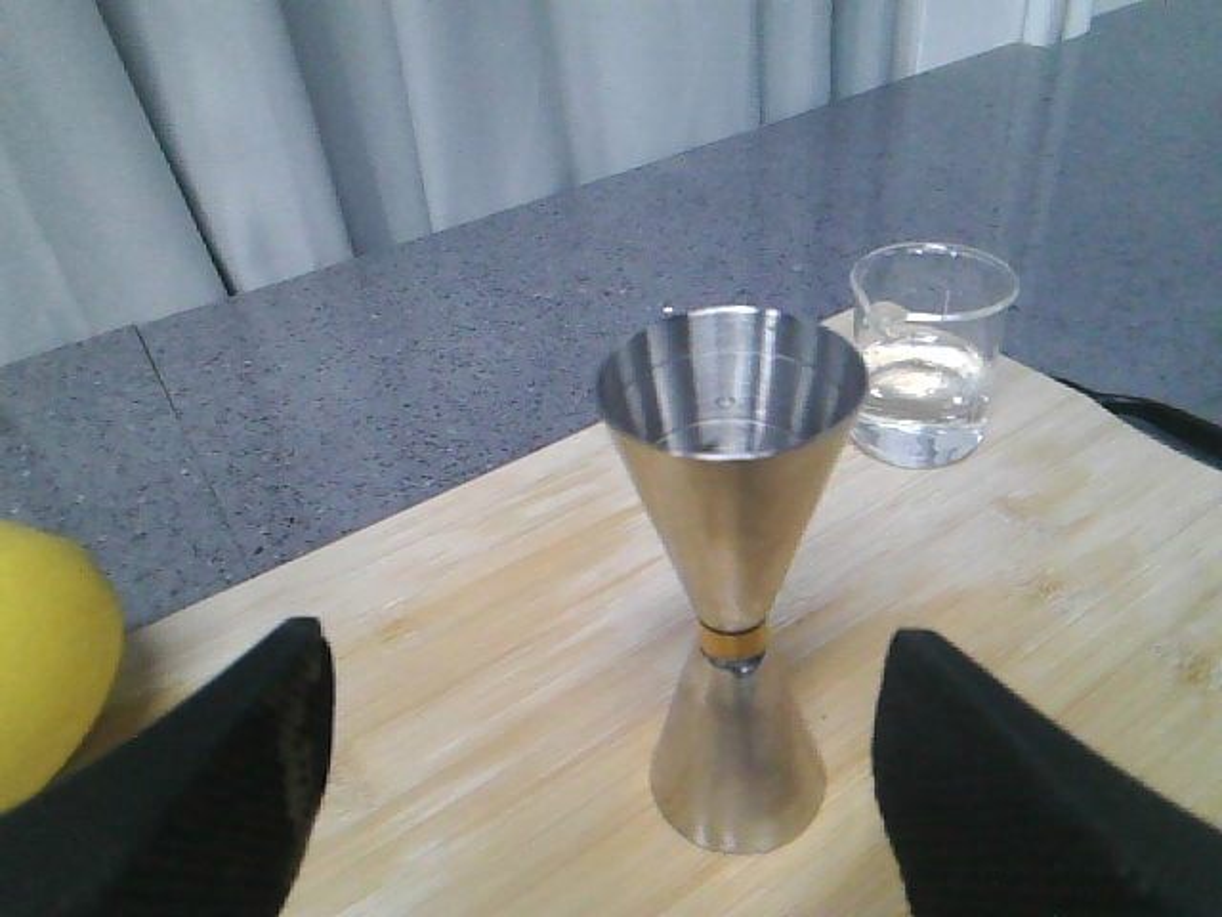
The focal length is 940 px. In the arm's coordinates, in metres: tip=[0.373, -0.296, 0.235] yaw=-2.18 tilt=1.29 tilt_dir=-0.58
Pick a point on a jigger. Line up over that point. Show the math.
Jigger: pixel (728, 402)
Going straight down, the gripper lands: below the image
Error right in the image ≈ 0.022 m
Error up in the image ≈ 0.071 m
Image right, in the arm's axes = (cos(yaw), sin(yaw)) = (cos(-2.18), sin(-2.18)) = (-0.572, -0.820)
Image up, in the arm's axes = (-sin(yaw), cos(yaw)) = (0.820, -0.572)
Move = error right · image right + error up · image up = 0.022 · (-0.572, -0.820) + 0.071 · (0.820, -0.572) = (0.046, -0.059) m
Target = tip + move = (0.373, -0.296) + (0.046, -0.059) = (0.419, -0.355) m
Length of the move = √(0.046² + (-0.059)²) = 0.075 m
Lined up to begin with (within 0.02 m)? 0.075 ≥ 0.02, so no
